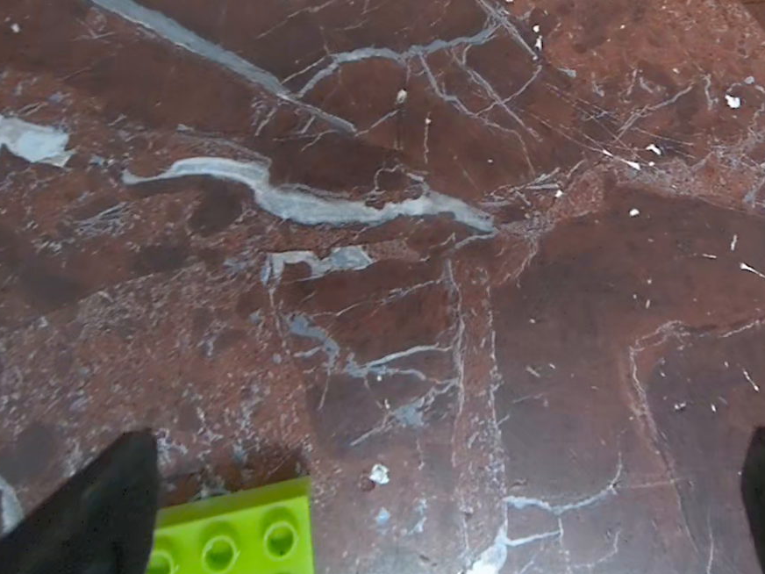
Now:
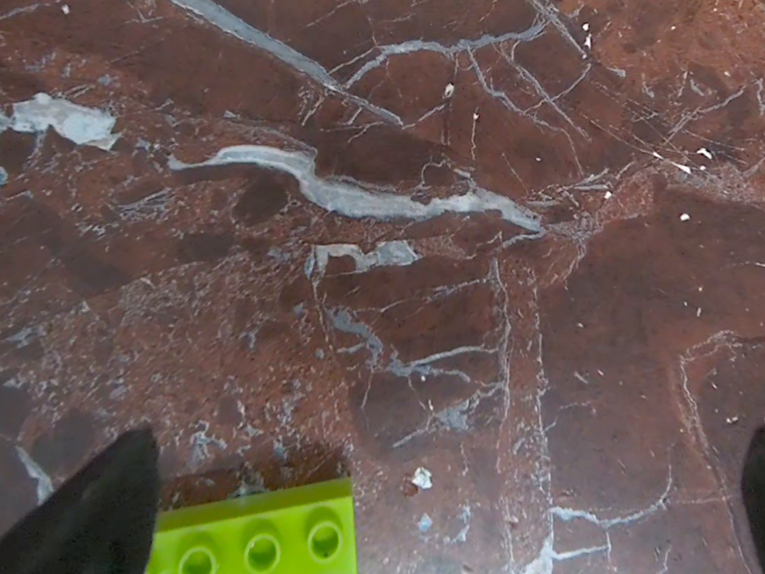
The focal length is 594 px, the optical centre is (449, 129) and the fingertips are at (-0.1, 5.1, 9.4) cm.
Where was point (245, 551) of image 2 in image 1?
[203, 552]
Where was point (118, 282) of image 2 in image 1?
[76, 296]
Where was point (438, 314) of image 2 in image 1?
[393, 316]
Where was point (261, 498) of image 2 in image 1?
[221, 499]
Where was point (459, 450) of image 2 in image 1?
[415, 446]
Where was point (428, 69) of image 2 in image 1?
[380, 76]
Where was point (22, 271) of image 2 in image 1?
out of view
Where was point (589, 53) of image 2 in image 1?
[539, 54]
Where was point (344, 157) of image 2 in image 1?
[298, 166]
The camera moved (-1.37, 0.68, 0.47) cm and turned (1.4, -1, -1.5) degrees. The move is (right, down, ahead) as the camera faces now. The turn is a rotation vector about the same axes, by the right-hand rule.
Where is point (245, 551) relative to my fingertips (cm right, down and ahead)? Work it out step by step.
Match in image 1: (203, 552)
Lens distortion: small
Corrected for the turn = (203, 552) rotated by (-1.4, 1, 1.5) degrees = (200, 564)
Parallax in x = 200 - 245 = -45 px
Pixels from centre = 200 - 449 = -249 px
Depth = (focal length × move right - pixels from centre × move ahead) / parallax = (594 × (-1.37) - (-249) × 0.47) / (-45) = (-813.78 - (-117.03)) / (-45) = -696.75 / (-45) = 15.5 cm
Right of the camera ≈ -5.3 cm
Down from the camera ≈ 10.3 cm
From the fingertips = (right, down, depth) - fingertips = (-5.3, 10.3, 15.5) - (-0.1, 5.1, 9.4) = (-5.2, 5.2, 6.1) cm
Between the fingers? no
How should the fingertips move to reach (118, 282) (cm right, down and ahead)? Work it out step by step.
Match in image 1: (76, 296)
Lens distortion: small
Corrected for the turn = (76, 296) rotated by (-1.4, 1, 1.5) degrees = (83, 300)
Parallax in x = 83 - 118 = -35 px
Pixels from centre = 83 - 449 = -366 px
Depth = (focal length × move right - pixels from centre × move ahead) / parallax = (594 × (-1.37) - (-366) × 0.47) / (-35) = (-813.78 - (-172.02)) / (-35) = -641.76 / (-35) = 18.3 cm
Right of the camera ≈ -10.2 cm
Down from the camera ≈ 4.4 cm
From the fingertips = (right, down, depth) - fingertips = (-10.2, 4.4, 18.3) - (-0.1, 5.1, 9.4) = (-10.1, -0.7, 8.9) cm
Between the fingers? no
